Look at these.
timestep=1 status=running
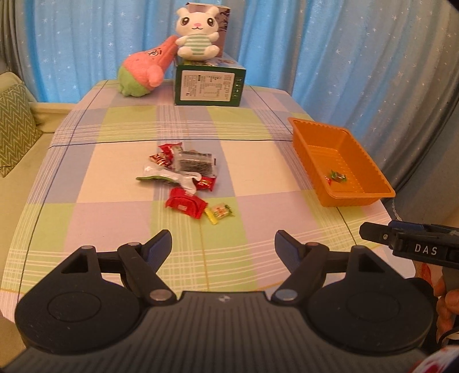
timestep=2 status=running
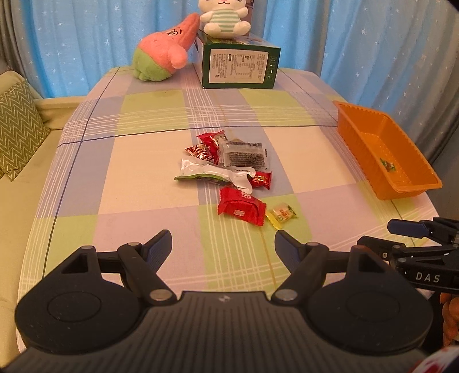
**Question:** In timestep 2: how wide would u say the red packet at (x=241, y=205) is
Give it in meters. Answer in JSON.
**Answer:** {"answer_m": 0.034}

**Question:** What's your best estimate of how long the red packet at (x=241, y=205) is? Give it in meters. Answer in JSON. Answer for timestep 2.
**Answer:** {"answer_m": 0.065}

